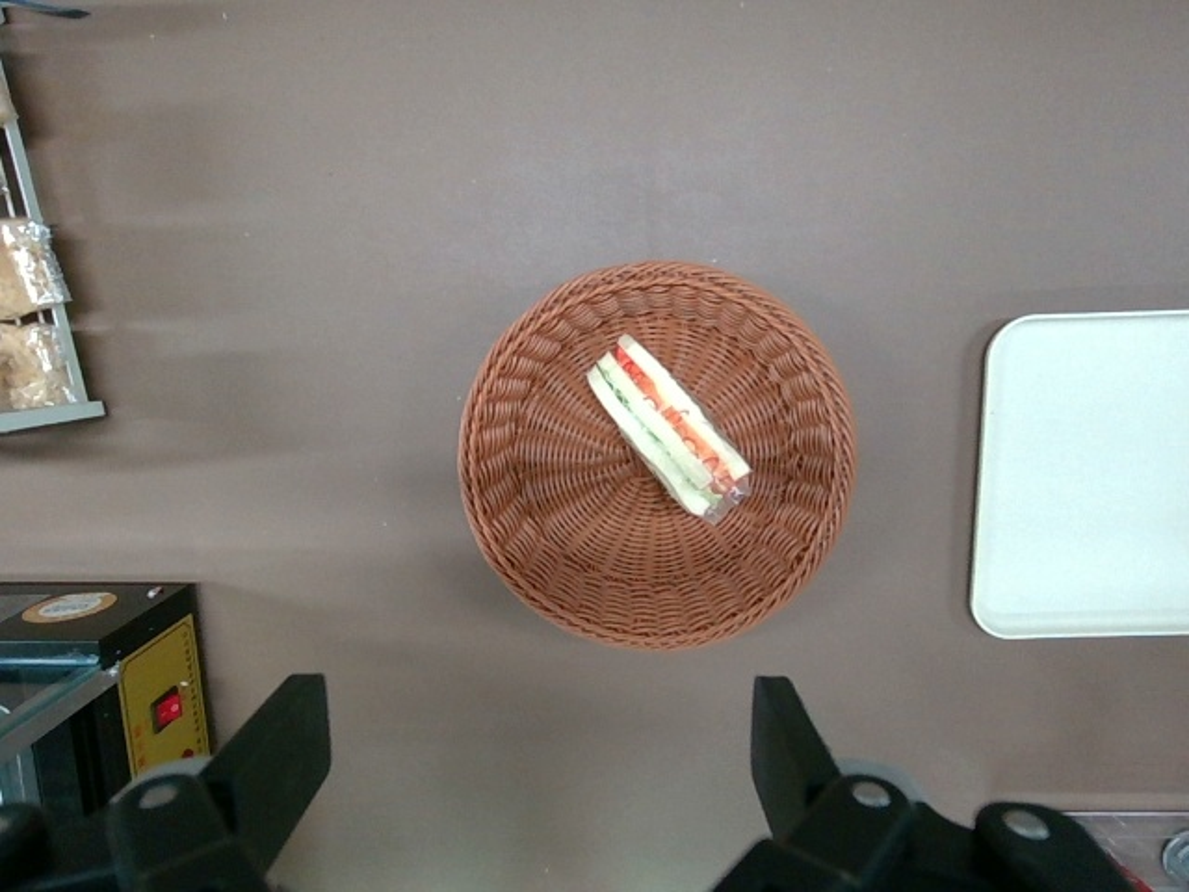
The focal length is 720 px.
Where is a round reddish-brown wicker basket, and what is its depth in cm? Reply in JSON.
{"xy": [539, 521], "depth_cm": 58.9}
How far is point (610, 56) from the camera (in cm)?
53.4
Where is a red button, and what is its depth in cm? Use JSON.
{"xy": [169, 708], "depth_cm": 57.4}
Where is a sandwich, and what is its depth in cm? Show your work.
Pixel: (669, 426)
Edges: (640, 453), (697, 406)
Span in pixels = √((697 − 640)² + (453 − 406)²) = 74 px
Real span ≈ 5.0 cm
Depth = focal length × real span / span in pixels = 720 × 5.0 / 74 = 48.6 cm
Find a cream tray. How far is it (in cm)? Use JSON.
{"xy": [1089, 474], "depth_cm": 57.7}
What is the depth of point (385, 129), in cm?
54.8
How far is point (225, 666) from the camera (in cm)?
63.3
